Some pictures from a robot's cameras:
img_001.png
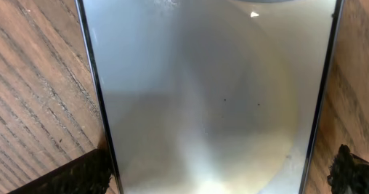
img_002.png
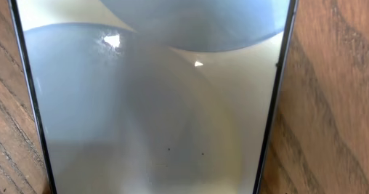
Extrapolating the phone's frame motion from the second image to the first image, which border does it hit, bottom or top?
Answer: top
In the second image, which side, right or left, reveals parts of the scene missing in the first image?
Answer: right
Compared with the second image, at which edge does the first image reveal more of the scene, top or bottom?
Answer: bottom
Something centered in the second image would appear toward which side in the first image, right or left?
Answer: right
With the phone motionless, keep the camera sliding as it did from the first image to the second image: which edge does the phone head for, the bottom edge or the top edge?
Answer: the bottom edge
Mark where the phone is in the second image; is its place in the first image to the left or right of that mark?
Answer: right
